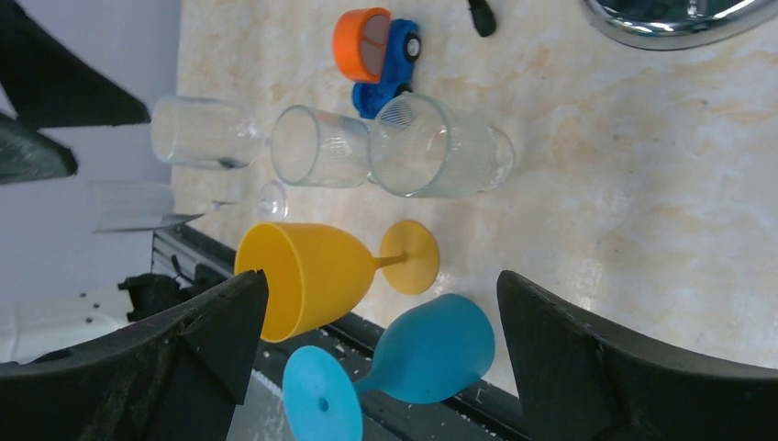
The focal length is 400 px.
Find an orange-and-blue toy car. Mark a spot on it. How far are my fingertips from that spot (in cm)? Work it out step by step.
Where the fingertips would meet: pixel (378, 278), depth ≈ 14.9 cm
Orange-and-blue toy car: pixel (376, 41), depth ≈ 35.3 cm
Forward = object depth - fingertip depth = 35.3 - 14.9 = 20.4 cm
Right of the fingertips ≈ -0.7 cm
Down from the fingertips ≈ -18.2 cm
Straight-line distance = √(forward² + right² + down²) = √(20.4² + (-0.7)² + (-18.2)²) = 27.3 cm
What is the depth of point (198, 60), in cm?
67.5
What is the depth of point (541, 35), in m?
0.312
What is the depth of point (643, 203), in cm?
27.3
